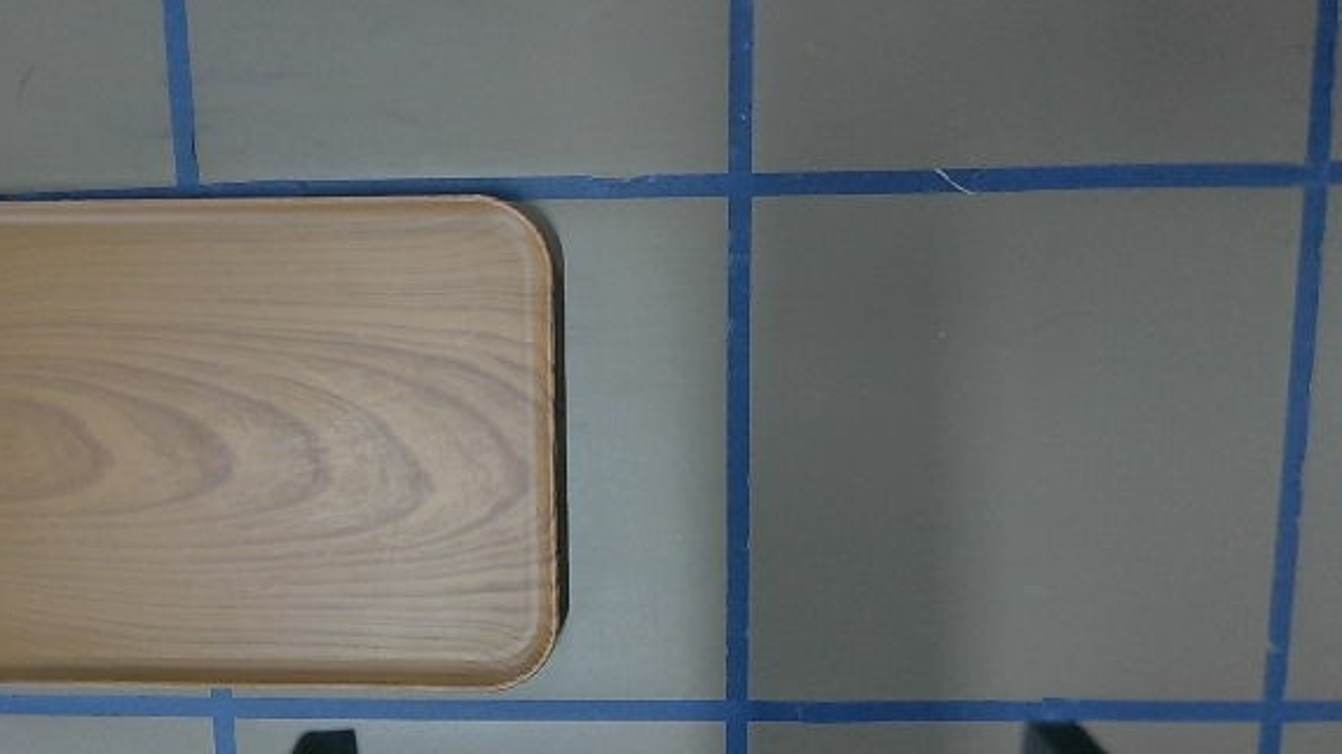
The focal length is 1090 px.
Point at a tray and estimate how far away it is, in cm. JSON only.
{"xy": [204, 441], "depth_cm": 49.4}
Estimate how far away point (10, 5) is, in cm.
47.2
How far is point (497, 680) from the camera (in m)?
0.503
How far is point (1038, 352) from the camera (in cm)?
47.4
